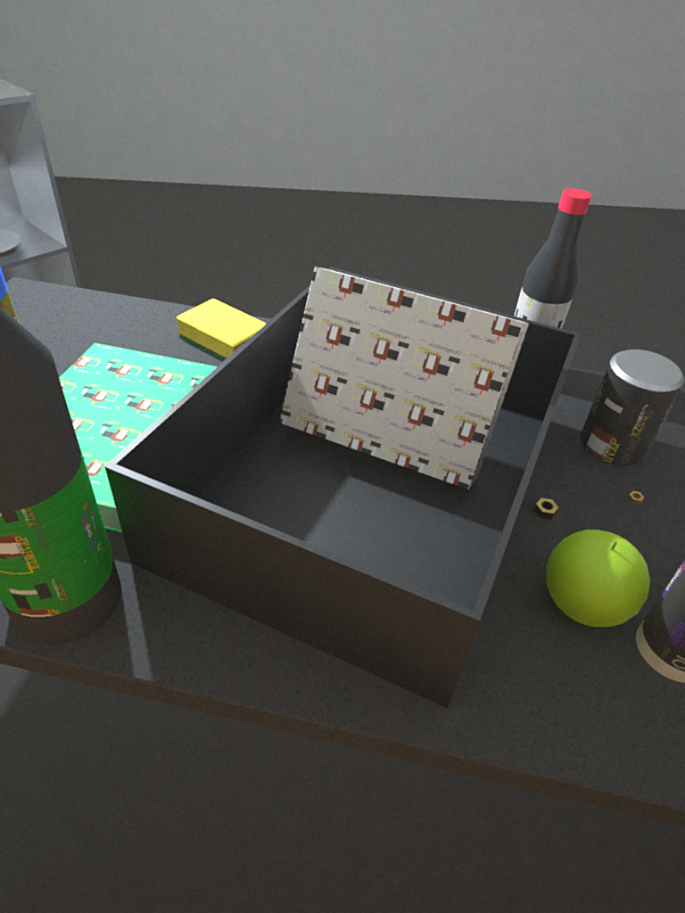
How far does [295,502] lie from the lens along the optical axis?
2.052ft

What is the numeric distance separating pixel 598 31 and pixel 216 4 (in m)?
1.908

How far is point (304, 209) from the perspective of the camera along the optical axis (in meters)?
3.419

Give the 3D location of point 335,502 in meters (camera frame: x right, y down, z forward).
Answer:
(-0.007, 0.046, 0.629)

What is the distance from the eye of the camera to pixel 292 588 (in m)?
0.472

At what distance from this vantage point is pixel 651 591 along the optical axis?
1.879 feet

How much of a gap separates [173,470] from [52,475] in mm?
168

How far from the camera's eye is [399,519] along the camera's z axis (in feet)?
2.023

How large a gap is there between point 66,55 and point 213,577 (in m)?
3.659

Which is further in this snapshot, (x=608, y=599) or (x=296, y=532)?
(x=296, y=532)

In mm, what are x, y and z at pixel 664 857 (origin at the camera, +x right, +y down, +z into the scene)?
(607, 757, 1180)

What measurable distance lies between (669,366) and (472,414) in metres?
0.231

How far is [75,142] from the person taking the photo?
345.6cm

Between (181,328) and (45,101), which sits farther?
(45,101)

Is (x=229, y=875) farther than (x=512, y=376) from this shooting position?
Yes

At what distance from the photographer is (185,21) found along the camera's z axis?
309.4 cm

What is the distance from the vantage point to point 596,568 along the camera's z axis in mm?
499
